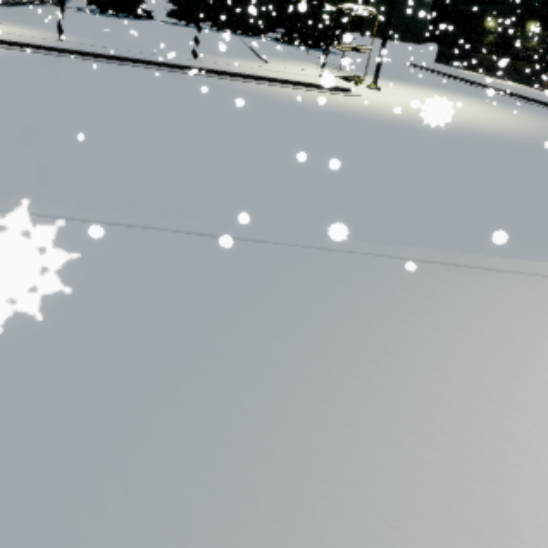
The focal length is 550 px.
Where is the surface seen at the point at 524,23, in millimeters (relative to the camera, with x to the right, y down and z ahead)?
(18552, -18876, 40510)

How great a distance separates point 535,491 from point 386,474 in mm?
861

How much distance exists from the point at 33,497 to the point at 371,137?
12.5 meters

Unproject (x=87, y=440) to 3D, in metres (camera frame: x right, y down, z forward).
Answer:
(-1.04, 0.88, 3.15)

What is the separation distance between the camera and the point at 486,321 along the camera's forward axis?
17.6ft

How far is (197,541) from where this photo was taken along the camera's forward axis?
280 cm

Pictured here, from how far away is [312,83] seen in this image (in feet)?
66.9

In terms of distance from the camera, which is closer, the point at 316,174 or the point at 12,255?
the point at 12,255

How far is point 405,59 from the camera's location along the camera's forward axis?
5623 cm

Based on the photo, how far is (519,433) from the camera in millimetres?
4015

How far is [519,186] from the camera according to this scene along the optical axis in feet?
38.0

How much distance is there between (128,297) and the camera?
449 centimetres

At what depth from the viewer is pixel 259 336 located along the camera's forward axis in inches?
172

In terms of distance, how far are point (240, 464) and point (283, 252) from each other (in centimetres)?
289

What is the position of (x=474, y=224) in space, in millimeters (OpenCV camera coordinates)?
(3020, -844, 8809)

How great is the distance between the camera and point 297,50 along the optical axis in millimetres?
39431

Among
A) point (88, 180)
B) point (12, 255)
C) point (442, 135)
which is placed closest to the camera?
point (12, 255)

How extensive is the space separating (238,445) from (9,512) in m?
1.24

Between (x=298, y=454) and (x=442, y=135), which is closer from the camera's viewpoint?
(x=298, y=454)

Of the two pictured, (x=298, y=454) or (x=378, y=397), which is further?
(x=378, y=397)

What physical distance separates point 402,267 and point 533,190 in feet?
22.4

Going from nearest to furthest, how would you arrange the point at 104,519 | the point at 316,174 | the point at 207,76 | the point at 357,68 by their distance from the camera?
1. the point at 104,519
2. the point at 316,174
3. the point at 207,76
4. the point at 357,68

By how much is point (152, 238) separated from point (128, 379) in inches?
86.4
